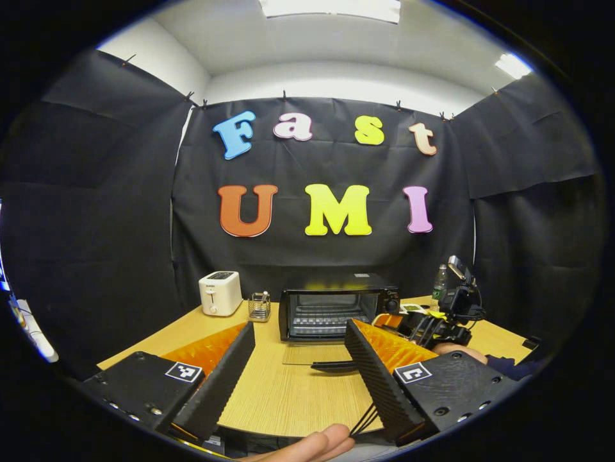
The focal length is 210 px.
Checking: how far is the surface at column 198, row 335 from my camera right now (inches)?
18 in
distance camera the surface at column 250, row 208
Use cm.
94 cm
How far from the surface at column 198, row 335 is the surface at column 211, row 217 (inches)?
26 in
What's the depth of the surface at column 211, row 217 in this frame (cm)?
93 cm
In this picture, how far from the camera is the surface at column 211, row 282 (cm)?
61 cm
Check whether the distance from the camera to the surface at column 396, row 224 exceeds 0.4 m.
yes
